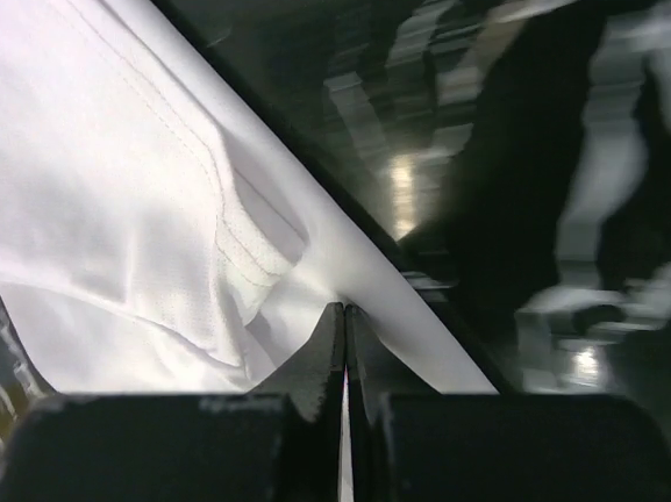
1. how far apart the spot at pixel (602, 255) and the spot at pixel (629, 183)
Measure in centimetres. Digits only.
1.8
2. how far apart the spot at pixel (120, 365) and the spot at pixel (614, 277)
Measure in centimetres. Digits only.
21.0
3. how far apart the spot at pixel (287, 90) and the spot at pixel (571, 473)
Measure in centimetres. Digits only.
12.1
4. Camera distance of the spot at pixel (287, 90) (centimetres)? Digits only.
13.0
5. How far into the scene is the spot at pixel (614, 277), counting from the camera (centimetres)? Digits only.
10.8
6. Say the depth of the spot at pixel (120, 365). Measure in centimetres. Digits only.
22.0
